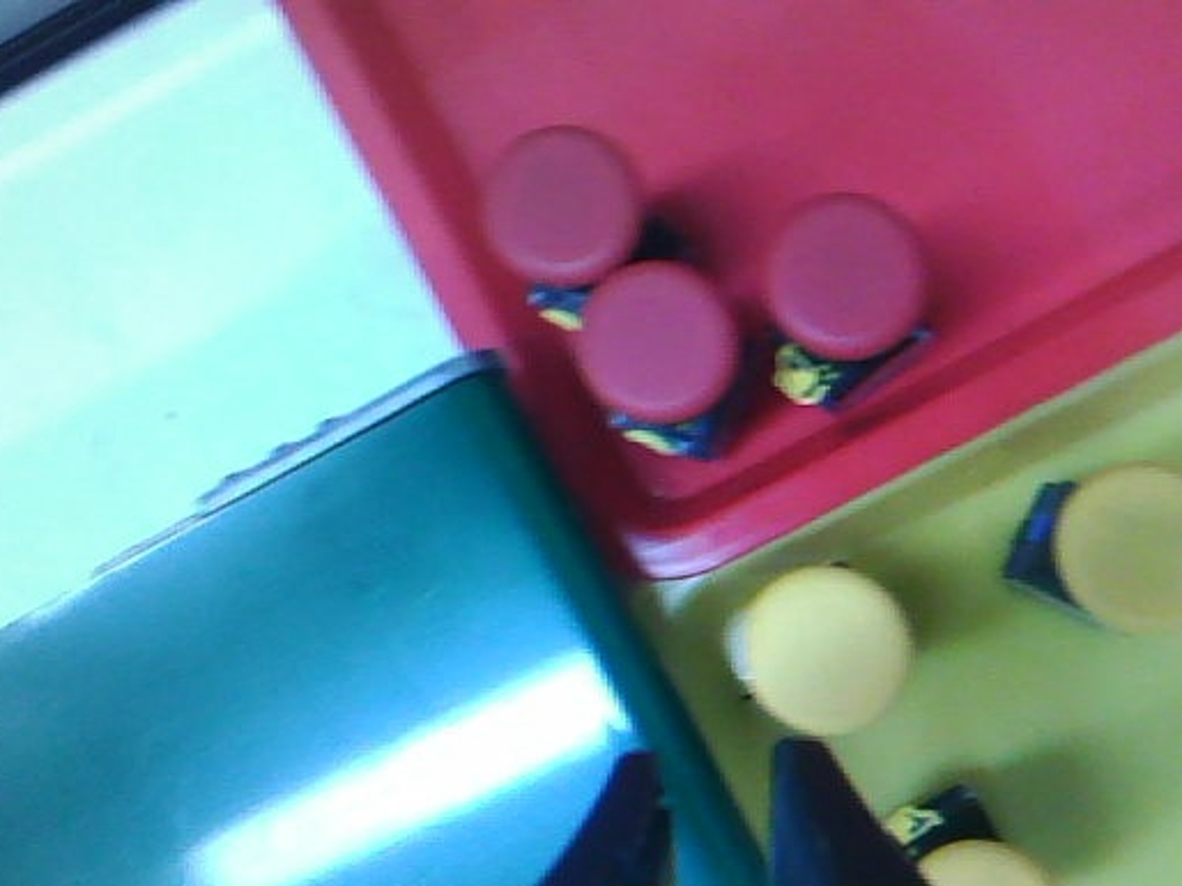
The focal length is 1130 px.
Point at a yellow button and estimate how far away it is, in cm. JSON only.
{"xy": [1141, 539], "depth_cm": 24.8}
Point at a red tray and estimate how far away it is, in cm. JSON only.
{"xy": [1111, 166], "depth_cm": 32.8}
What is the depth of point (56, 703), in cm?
27.5
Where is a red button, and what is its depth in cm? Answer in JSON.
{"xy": [564, 196], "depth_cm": 26.3}
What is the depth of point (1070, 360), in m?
0.30
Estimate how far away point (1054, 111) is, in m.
0.33
